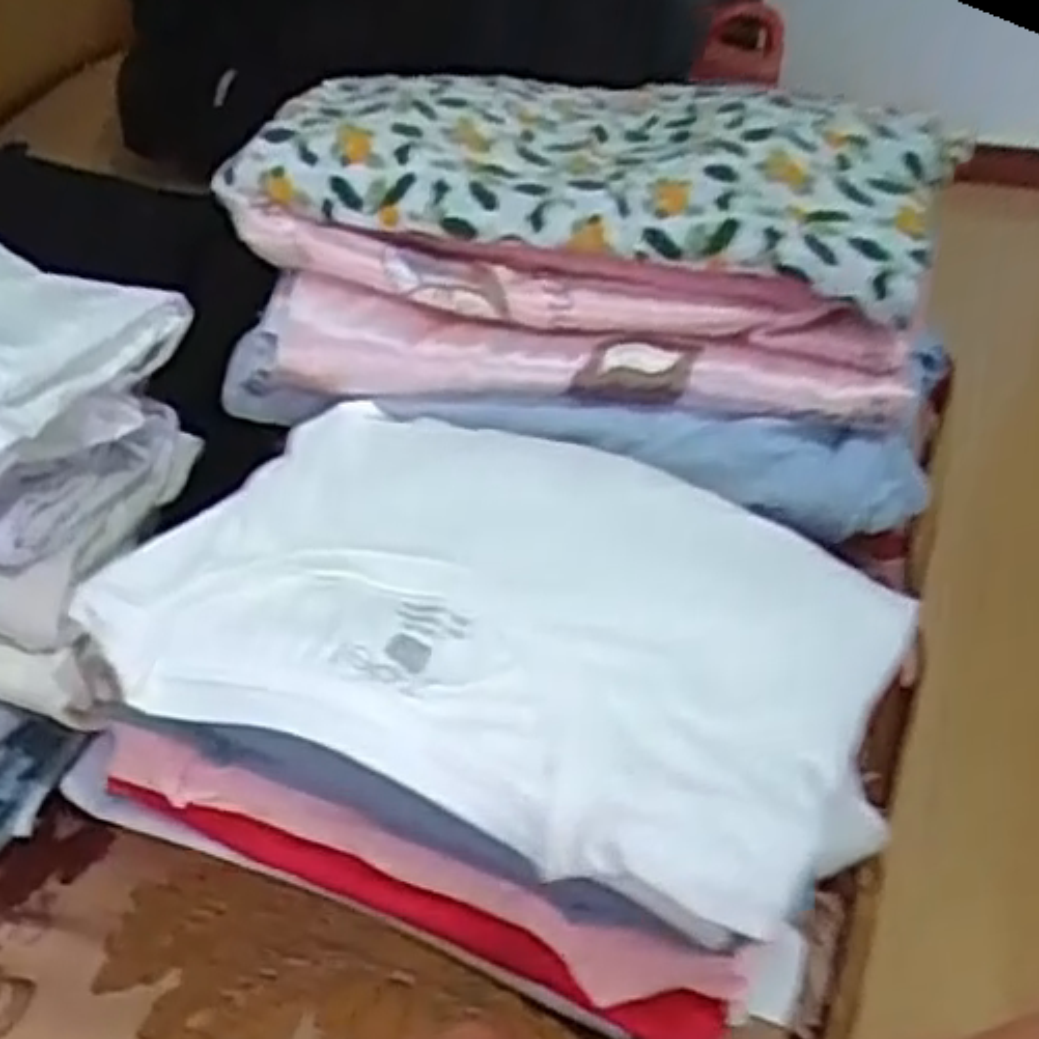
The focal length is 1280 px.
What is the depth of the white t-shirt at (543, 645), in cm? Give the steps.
Endpoints: (143, 543), (880, 848)
Actual size ≈ 30.5 cm
Size in pixels = √((880 − 143)² + (848 − 543)²) = 798 px
Depth = focal length × actual size ÷ size in pixels = 1280 × 30.5 ÷ 798 = 48.9 cm
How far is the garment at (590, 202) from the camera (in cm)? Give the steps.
Endpoints: (273, 116), (935, 231)
Actual size ≈ 32.3 cm
Size in pixels = √((935 − 273)² + (231 − 116)²) = 672 px
Depth = focal length × actual size ÷ size in pixels = 1280 × 32.3 ÷ 672 = 61.5 cm
